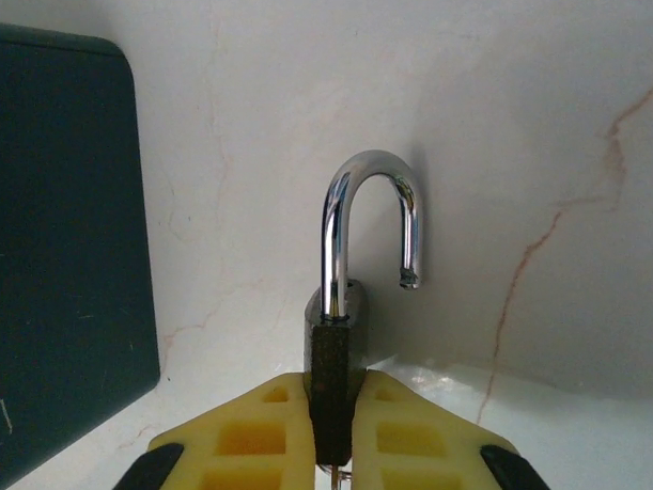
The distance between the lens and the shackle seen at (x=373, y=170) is 0.079 m.
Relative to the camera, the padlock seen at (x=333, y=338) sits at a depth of 0.076 m.
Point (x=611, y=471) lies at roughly 0.088 m from the camera.
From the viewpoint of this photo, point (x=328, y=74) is 0.093 m away.
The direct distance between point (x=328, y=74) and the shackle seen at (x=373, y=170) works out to 0.029 m.
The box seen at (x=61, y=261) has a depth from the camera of 0.110 m.
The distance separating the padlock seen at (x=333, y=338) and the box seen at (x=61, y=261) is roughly 0.081 m.
